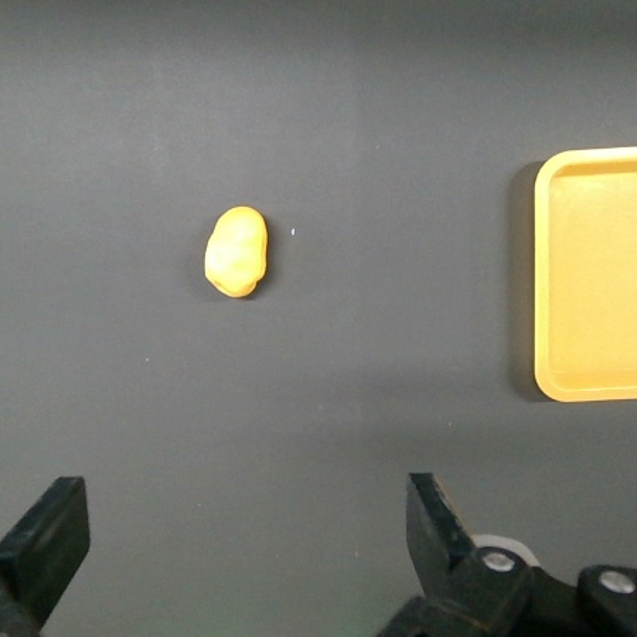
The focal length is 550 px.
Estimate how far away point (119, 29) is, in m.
0.572
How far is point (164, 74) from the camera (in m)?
0.577
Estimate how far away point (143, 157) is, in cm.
58.8
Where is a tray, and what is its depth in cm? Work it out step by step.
Pixel: (633, 269)
Opposite edges: (633, 147), (633, 397)
Span in the image = 397 - 147 = 250 px
Actual span ≈ 25.9 cm
Depth = focal length * actual span / span in the image = 550 * 25.9 / 250 = 57.0 cm
